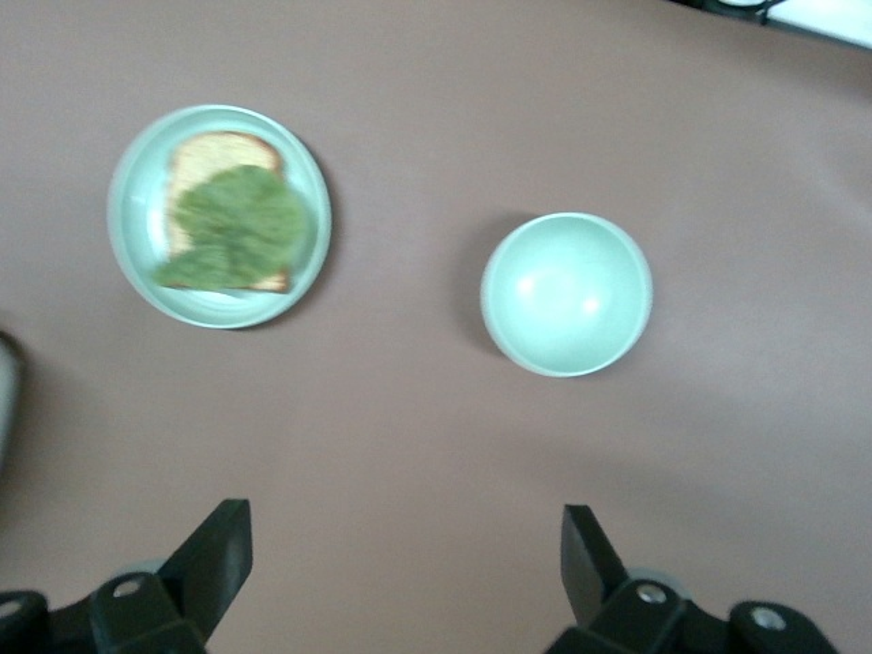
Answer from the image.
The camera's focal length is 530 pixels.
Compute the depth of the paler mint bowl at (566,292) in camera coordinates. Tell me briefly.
The depth of the paler mint bowl is 482 millimetres.

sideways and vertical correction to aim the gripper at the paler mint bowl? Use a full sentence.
Aiming the tool tip at the paler mint bowl without moving forward requires 124 millimetres to the right and 71 millimetres up.

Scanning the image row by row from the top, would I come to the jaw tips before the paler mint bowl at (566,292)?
No.

